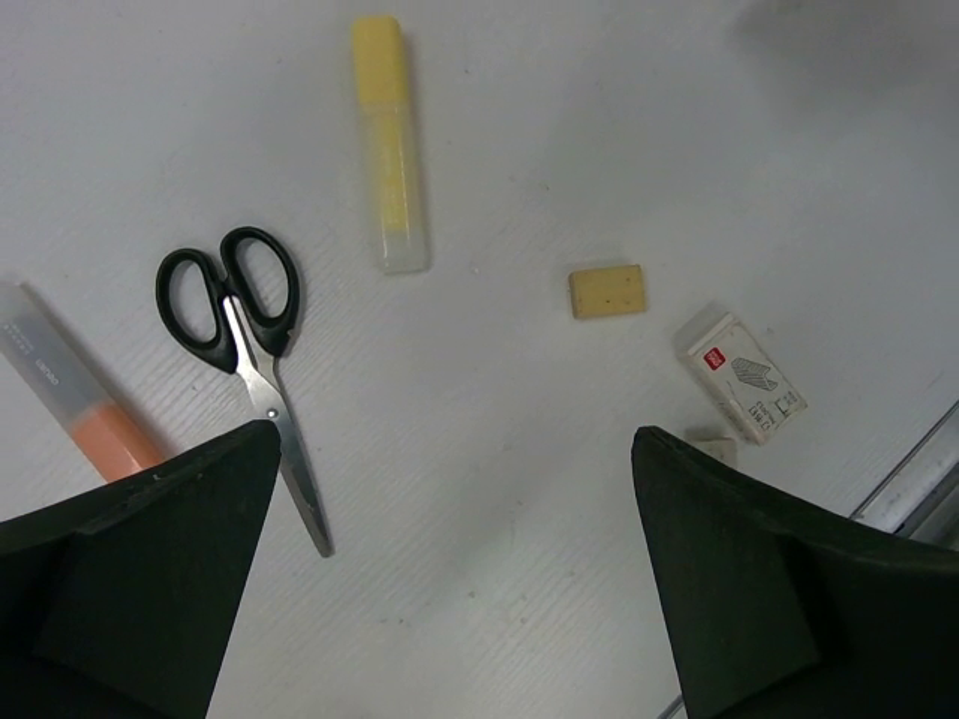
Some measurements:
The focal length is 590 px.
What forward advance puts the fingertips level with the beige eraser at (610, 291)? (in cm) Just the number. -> 11.8
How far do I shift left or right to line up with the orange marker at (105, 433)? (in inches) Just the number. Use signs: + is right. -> -6.2
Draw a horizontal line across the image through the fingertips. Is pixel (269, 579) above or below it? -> below
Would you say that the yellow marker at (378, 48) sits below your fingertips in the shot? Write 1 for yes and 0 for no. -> 0
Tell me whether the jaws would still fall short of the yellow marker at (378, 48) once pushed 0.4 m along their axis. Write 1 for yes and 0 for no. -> 0
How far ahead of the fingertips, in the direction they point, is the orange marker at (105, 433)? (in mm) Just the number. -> 57
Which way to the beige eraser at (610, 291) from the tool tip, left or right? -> right
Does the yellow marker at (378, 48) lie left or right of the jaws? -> left
